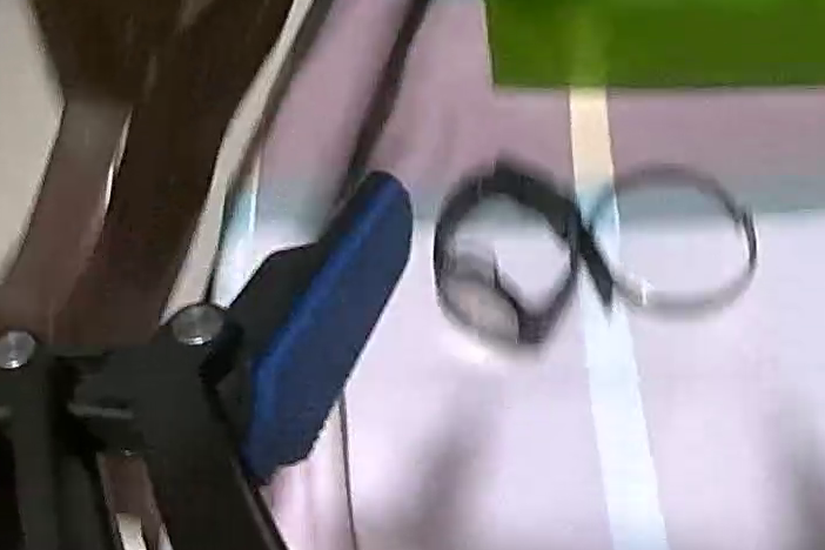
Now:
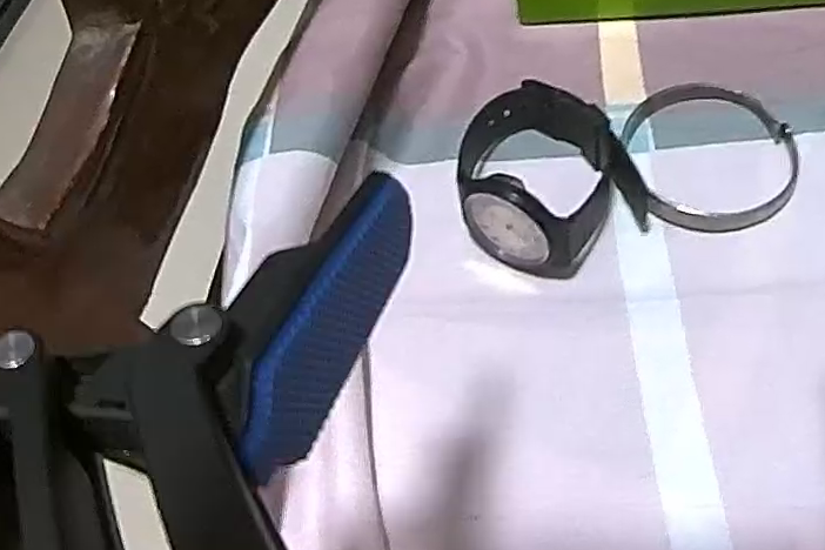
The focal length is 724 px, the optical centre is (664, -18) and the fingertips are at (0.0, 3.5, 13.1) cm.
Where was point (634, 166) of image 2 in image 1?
[600, 245]
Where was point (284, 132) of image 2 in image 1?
[268, 199]
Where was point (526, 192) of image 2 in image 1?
[498, 269]
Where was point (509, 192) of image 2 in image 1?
[482, 267]
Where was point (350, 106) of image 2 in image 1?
[331, 172]
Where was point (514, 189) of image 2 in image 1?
[486, 265]
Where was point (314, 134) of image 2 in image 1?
[296, 202]
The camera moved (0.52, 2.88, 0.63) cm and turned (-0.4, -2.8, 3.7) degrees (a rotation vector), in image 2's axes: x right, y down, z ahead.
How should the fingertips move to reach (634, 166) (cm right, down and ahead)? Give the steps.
In image 1: (600, 245)
Lens distortion: too large to triangulate
Depth ≈ 22.1 cm
Right of the camera = (x − centre x) × depth / focal length = (634 − 664) × 22.1 / 724 = -0.9 cm
Down from the camera = (y − centre y) × depth / focal length = (166 − (-18)) × 22.1 / 724 = 5.6 cm
Offset = (right, down, depth) − fingertips = (-0.9, 5.6, 22.1) − (0.0, 3.5, 13.1) = (-0.9, 2.1, 9.0) cm
Would the fingertips close on that exact spot? no
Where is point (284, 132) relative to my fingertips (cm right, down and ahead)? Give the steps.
In image 1: (268, 199)
Lens distortion: too large to triangulate
Depth ≈ 19.0 cm
Right of the camera ≈ -11.3 cm
Down from the camera ≈ 4.4 cm
Offset = (right, down, depth) − fingertips = (-11.3, 4.4, 19.0) − (0.0, 3.5, 13.1) = (-11.3, 0.9, 5.9) cm
Would the fingertips close on that exact spot? no
